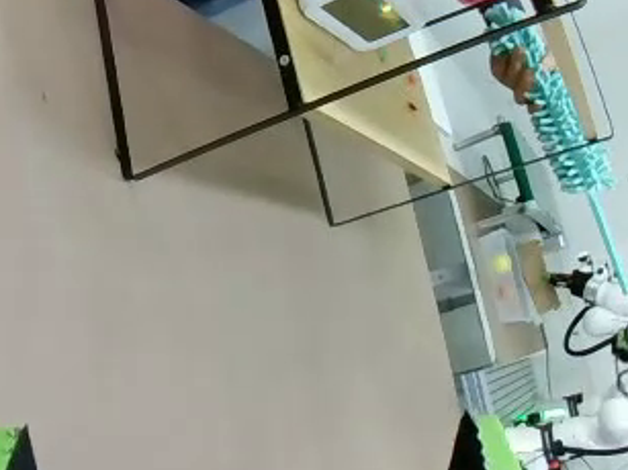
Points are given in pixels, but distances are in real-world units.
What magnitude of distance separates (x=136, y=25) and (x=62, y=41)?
119 mm

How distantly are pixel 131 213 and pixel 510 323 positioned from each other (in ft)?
6.874

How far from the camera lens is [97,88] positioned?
0.545 meters

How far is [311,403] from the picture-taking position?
2.358 ft

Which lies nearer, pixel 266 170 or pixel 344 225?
pixel 266 170

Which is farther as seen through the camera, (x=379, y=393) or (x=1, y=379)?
(x=379, y=393)

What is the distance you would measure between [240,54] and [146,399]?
1.529 ft

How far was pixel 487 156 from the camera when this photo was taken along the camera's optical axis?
2821 millimetres

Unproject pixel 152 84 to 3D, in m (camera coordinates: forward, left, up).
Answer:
(0.622, 0.139, 0.132)

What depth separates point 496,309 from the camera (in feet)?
7.818

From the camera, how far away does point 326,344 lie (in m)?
0.791

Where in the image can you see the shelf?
(387, 117)

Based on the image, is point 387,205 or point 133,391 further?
point 387,205

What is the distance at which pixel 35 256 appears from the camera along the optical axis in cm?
42.8

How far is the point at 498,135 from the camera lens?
284.9 centimetres

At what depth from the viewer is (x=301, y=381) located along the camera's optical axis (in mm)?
710

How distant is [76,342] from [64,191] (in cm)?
10.4

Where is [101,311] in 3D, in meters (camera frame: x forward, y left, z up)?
(0.471, 0.140, -0.051)
